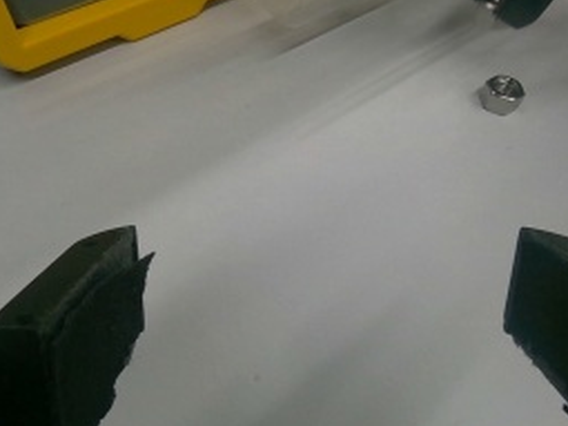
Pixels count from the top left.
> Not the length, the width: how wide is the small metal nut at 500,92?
2.5 centimeters
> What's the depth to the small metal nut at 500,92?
28.5 centimeters
